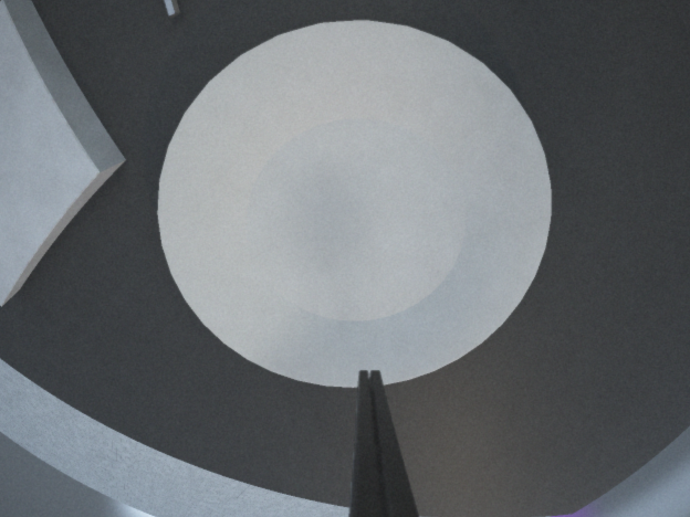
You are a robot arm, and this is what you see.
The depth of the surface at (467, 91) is thirteen centimetres.
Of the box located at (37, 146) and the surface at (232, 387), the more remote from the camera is the surface at (232, 387).
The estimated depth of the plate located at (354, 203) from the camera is seventeen centimetres.
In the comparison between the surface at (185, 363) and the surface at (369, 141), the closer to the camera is the surface at (369, 141).
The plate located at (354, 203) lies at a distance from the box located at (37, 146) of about seventeen centimetres.
